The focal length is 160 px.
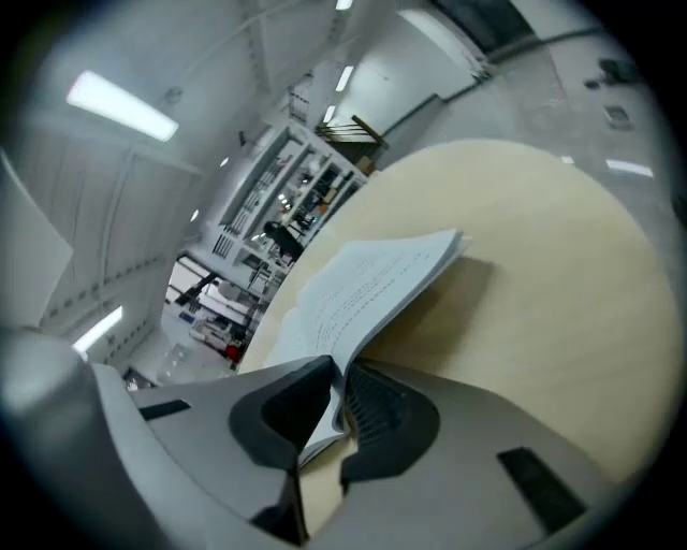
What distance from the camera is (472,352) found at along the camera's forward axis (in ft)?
0.24

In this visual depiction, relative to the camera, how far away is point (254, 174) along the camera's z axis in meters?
2.00

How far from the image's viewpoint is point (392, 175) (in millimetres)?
324

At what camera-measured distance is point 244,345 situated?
391.4 centimetres

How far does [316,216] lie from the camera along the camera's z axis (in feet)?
7.96

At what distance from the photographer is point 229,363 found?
3.24m

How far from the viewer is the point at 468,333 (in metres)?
0.08

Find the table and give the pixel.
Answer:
(537, 353)

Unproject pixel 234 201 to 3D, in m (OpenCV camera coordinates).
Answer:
(-1.555, -1.122, 1.987)

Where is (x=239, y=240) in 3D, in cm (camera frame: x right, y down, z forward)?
(-145.1, -54.6, 207.5)

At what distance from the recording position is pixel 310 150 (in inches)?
88.06
